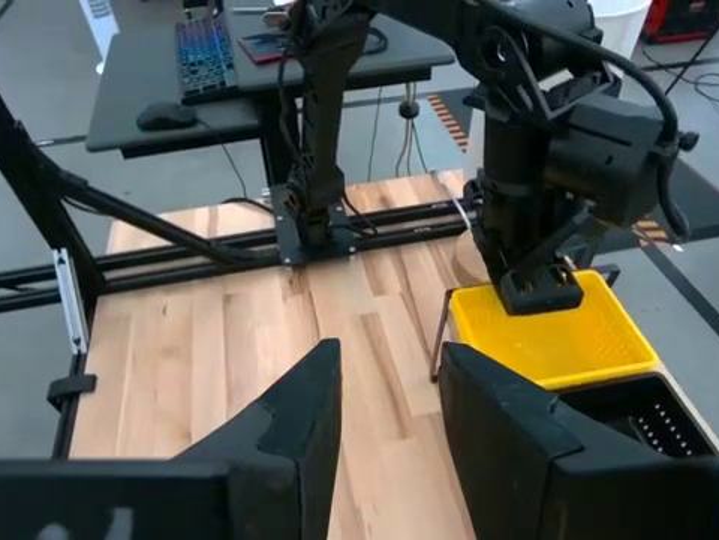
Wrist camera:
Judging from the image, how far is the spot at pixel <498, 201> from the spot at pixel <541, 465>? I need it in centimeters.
36.8

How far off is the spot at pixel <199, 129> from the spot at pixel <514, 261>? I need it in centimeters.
80.0

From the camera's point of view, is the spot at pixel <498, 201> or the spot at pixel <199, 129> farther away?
spot at pixel <199, 129>

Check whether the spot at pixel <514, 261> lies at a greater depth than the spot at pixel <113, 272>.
No

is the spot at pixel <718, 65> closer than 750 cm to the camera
Yes

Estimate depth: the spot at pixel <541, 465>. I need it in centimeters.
6.3

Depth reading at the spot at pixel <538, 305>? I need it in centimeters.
39.6

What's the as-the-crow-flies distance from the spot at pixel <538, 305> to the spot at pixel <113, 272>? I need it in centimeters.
68.3

